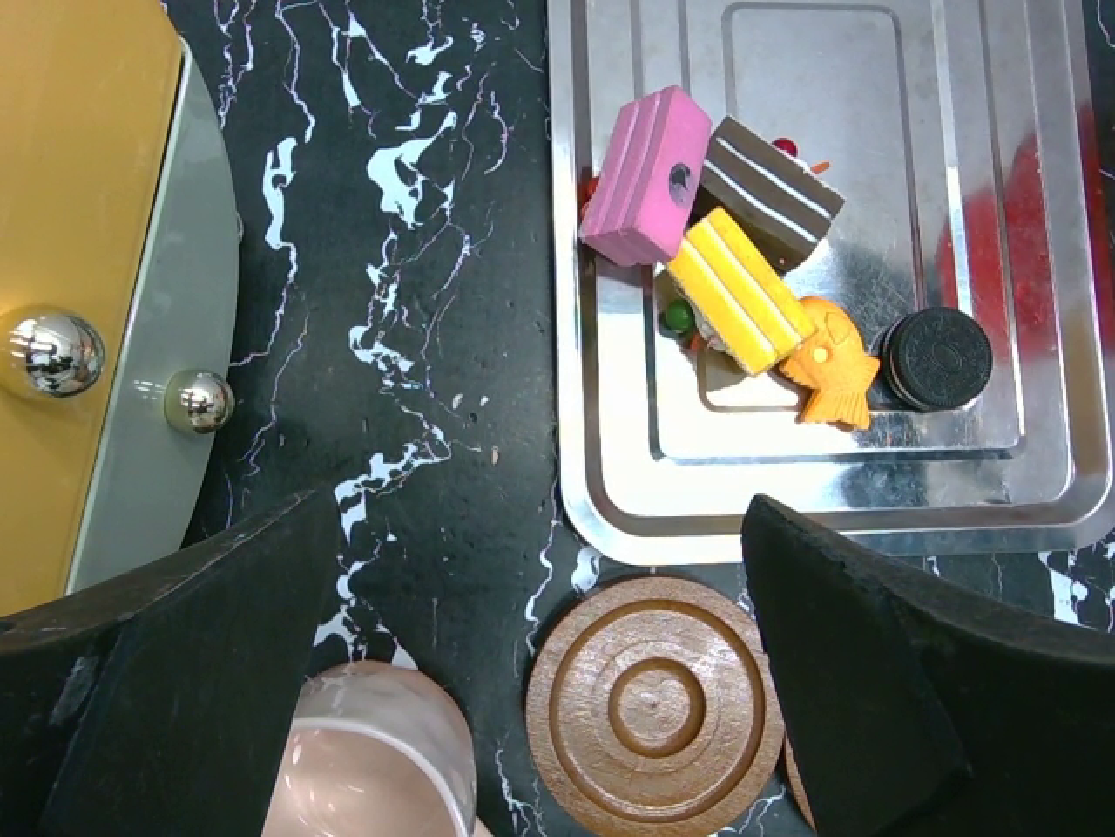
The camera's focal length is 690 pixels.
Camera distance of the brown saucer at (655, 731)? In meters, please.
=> 0.282 meters
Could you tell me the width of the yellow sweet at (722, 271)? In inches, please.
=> 1.3 inches
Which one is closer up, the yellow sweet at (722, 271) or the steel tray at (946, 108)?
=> The yellow sweet
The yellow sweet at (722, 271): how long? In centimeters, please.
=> 6.4 centimeters
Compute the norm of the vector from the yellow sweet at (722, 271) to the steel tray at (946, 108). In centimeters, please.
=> 16.0 centimeters
